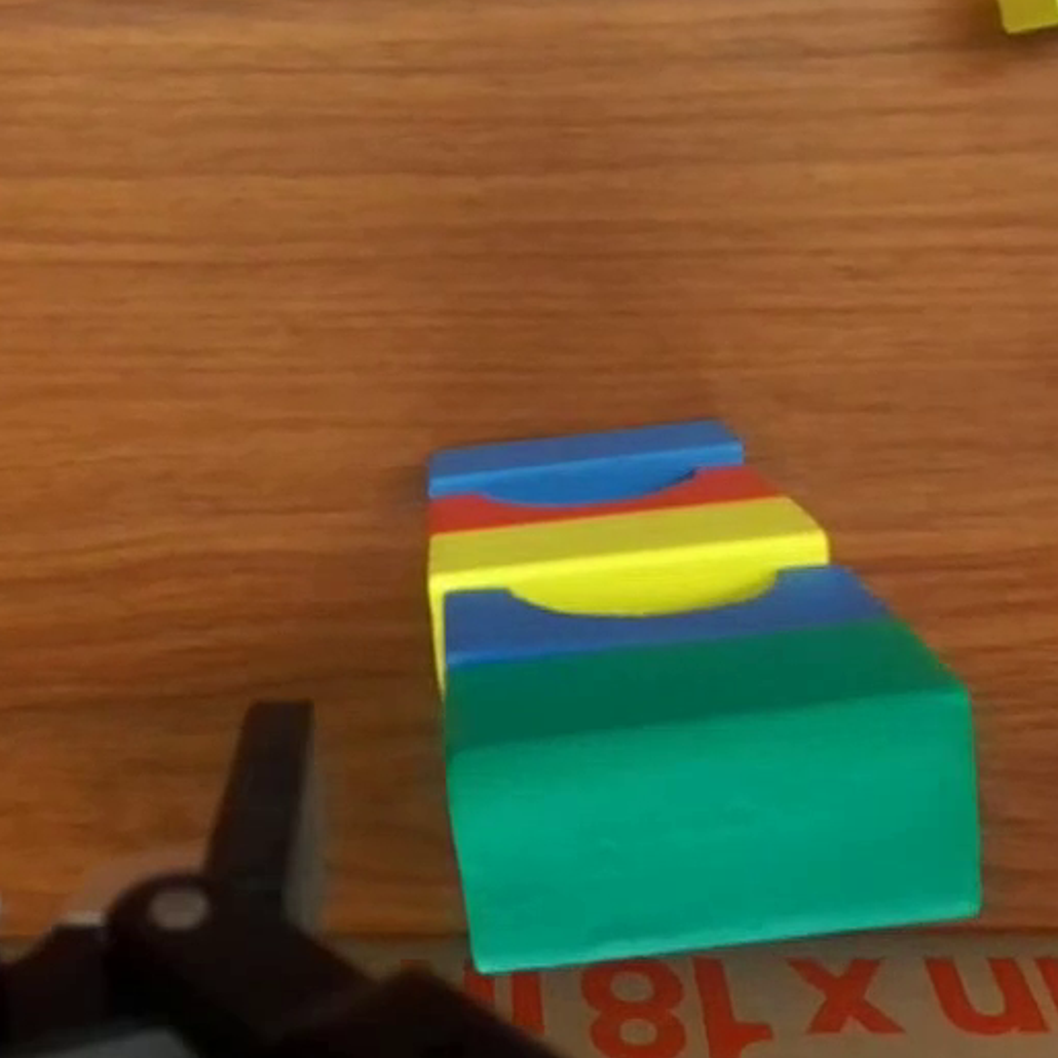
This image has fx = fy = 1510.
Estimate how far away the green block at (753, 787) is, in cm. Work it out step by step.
Physical size ≈ 6.0 cm
Endpoints: (453, 820), (972, 764)
Size in pixels = √((972 - 453)² + (820 - 764)²) = 522 px
Depth = focal length · physical size / size in pixels = 1510 · 6.0 / 522 = 17.4 cm
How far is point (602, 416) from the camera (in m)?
0.311
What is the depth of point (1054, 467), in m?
0.314
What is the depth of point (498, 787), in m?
0.176
